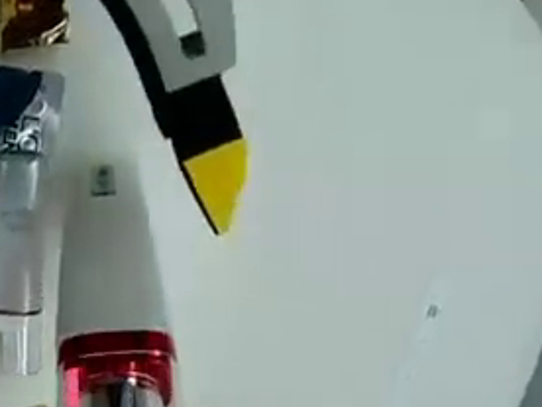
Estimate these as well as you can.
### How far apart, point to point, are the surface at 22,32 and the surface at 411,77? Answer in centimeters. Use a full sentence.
The direct distance between the surface at 22,32 and the surface at 411,77 works out to 31.2 centimeters.

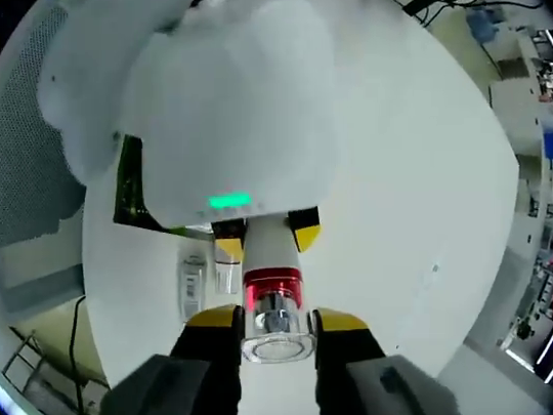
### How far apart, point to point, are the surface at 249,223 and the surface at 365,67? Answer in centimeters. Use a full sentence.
The direct distance between the surface at 249,223 and the surface at 365,67 works out to 26.7 centimeters.

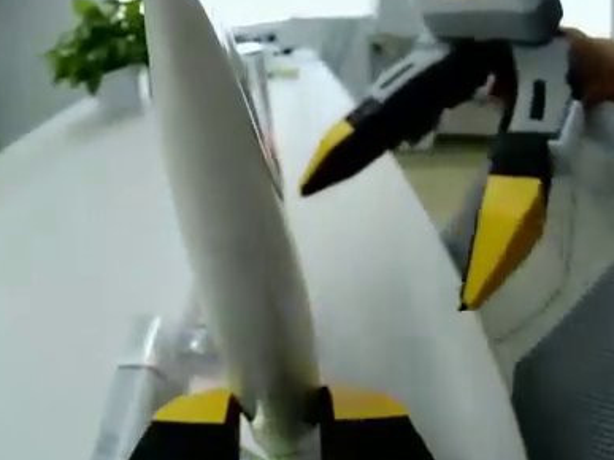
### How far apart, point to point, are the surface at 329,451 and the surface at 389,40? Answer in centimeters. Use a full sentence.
The direct distance between the surface at 329,451 and the surface at 389,40 works out to 207.8 centimeters.

